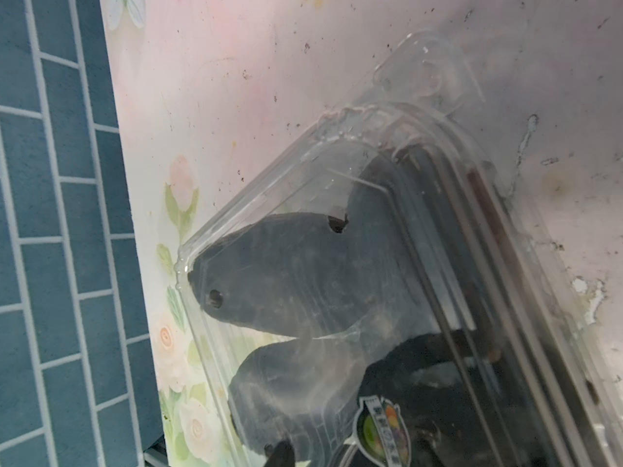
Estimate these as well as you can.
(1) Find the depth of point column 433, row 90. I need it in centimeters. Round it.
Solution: 16 cm, roughly.
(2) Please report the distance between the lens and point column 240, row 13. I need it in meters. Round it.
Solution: Maybe 0.24 m.
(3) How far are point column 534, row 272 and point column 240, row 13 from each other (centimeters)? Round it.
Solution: I get 24 cm.
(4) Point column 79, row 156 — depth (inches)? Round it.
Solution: I'd estimate 17 in.
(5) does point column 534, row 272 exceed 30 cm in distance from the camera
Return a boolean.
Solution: false
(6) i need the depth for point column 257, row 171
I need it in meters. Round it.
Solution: Somewhere near 0.25 m.
